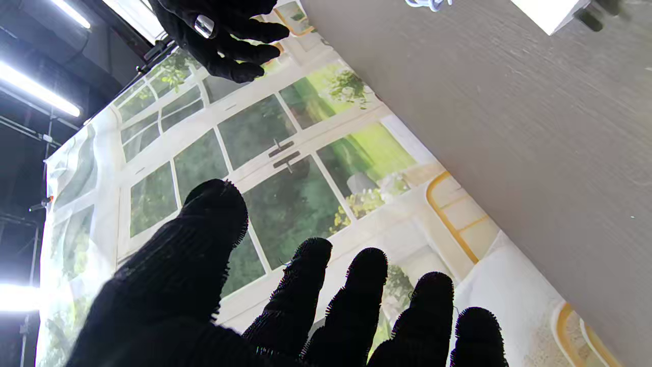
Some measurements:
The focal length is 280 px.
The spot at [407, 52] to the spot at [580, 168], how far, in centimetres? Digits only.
26.2
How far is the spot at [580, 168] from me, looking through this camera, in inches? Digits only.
9.0
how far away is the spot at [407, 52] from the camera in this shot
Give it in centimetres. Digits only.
39.5
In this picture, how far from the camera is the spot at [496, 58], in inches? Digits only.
9.6
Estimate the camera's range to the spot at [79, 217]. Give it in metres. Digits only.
0.839
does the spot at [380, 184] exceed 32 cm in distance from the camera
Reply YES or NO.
YES.
